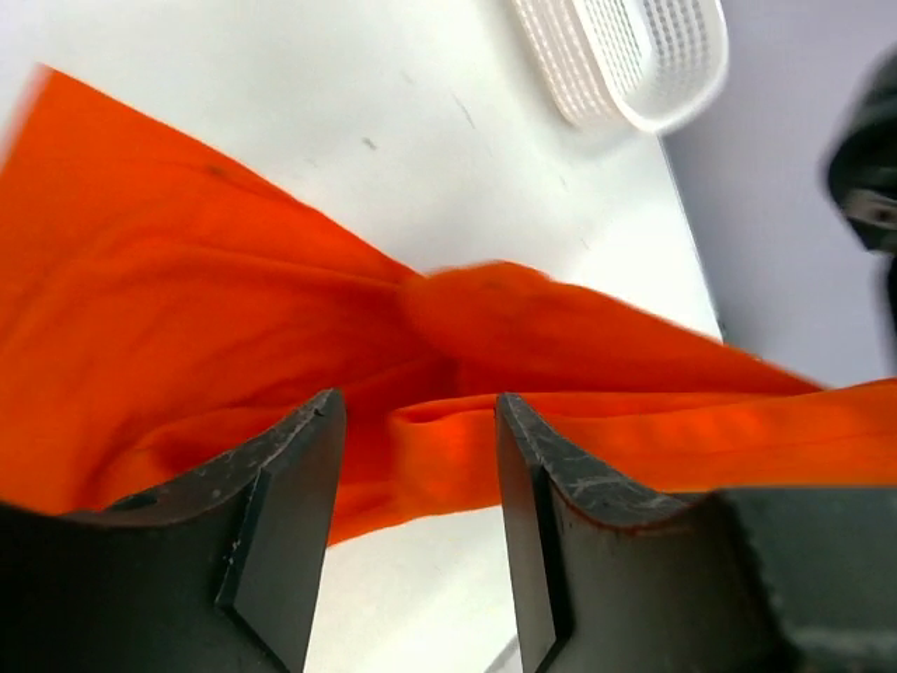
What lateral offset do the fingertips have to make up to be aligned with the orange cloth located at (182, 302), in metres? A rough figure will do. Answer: 0.17 m left.
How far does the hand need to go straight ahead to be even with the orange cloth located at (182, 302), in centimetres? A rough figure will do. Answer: 17 cm.
